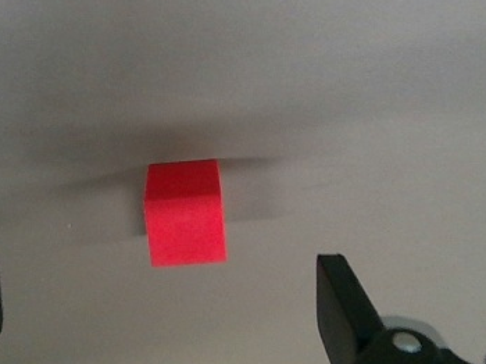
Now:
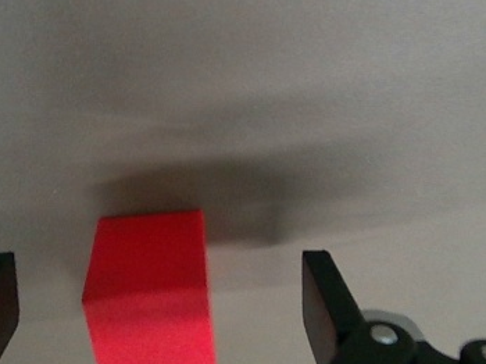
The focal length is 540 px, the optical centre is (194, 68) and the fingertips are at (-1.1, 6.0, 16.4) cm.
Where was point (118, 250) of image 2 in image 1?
[163, 179]
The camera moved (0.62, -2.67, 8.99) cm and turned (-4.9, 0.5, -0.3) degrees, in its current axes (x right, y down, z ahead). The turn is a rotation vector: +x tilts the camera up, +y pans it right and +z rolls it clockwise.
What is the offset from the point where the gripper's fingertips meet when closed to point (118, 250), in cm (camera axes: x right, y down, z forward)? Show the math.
Match in image 1: (163, 179)
Lens distortion: small
Without the rotation = (163, 179) rotated by (4.9, -0.5, 0.3) degrees = (158, 131)
Shift in y = 131 - 250 = -119 px
Pixels from centre = 131 - 68 = 63 px
Depth = (focal length * move down - pixels from centre * move ahead) / shift = (540 * (-2.67) - 63 * 8.99) / (-119) = (-1441.8 - 566.37) / (-119) = -2008.17 / (-119) = 16.9 cm
Right of the camera = (x - centre x) * depth / focal length = (118 - 194) * 16.9 / 540 = -2.4 cm
Down from the camera = (y - centre y) * depth / focal length = (250 - 68) * 16.9 / 540 = 5.7 cm
From the fingertips = (right, down, depth) - fingertips = (-2.4, 5.7, 16.9) - (-1.1, 6.0, 16.4) = (-1.3, -0.3, 0.5) cm
Is that point where the fingertips would close? maybe
